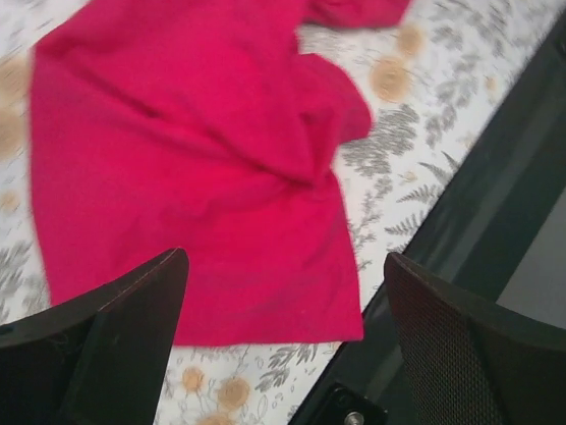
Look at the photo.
camera range gap the spot at pixel (374,115) over the spot at pixel (456,417): 11 in.
d(the spot at pixel (232,73), the spot at pixel (473,368)): 10 in.
measured depth of the spot at pixel (232,73): 11 in.
the spot at pixel (118,45) camera range: 12 in.
